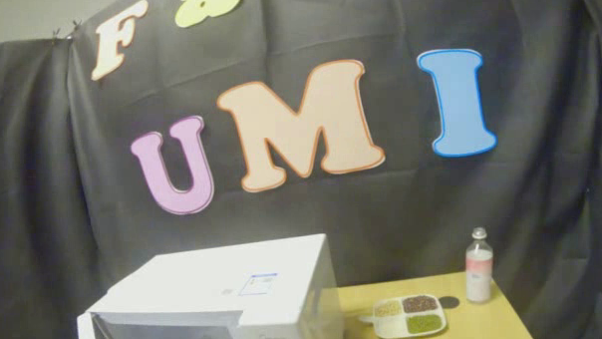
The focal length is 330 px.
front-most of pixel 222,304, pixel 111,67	Pixel 222,304.
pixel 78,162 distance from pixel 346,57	93.5cm.
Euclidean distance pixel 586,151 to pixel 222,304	88.5cm.
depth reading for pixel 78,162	93.0cm.
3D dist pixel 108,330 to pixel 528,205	99.0cm.
